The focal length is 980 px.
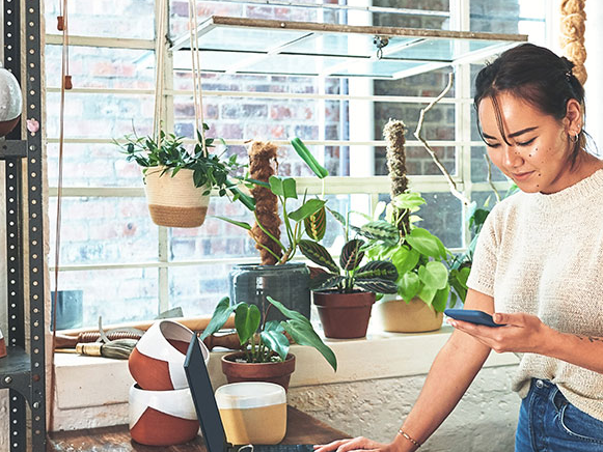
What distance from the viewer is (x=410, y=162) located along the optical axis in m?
3.37

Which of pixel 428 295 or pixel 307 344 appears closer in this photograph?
pixel 307 344

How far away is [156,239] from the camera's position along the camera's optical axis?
301 cm

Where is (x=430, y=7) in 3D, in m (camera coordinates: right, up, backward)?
(0.44, 0.75, -3.34)

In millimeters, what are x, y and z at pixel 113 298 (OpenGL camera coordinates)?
(-557, -214, -2950)

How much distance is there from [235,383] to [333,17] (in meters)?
1.34

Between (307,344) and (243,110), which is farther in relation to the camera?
(243,110)

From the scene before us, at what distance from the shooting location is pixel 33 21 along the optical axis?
2.14 m

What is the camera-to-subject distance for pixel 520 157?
2020 mm

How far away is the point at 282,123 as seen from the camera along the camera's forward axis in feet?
10.4

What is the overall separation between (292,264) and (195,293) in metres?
0.40

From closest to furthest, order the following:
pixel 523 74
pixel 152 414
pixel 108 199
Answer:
pixel 523 74 → pixel 152 414 → pixel 108 199

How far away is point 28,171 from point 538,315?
114 centimetres

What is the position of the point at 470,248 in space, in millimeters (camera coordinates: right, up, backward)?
(526, -69, -3034)

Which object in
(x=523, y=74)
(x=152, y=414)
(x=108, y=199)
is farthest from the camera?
(x=108, y=199)

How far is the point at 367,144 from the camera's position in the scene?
10.7ft

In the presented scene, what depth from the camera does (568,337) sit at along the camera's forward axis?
6.05ft

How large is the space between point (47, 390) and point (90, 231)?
557mm

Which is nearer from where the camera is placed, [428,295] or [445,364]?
[445,364]

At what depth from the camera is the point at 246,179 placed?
276 centimetres

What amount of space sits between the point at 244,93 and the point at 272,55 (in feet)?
0.57

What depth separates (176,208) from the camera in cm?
253

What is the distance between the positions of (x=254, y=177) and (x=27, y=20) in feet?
2.91
